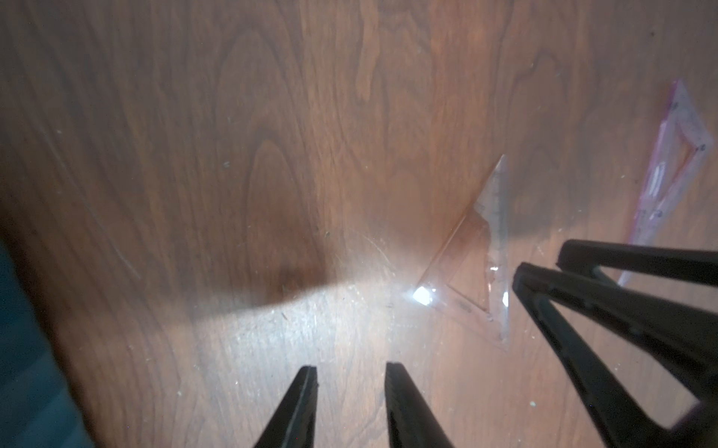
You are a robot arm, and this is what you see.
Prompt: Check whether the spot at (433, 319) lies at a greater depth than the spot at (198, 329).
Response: Yes

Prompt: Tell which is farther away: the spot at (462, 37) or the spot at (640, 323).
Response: Probably the spot at (462, 37).

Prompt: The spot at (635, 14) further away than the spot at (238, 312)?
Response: Yes

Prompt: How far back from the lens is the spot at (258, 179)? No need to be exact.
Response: Somewhere near 4 inches.

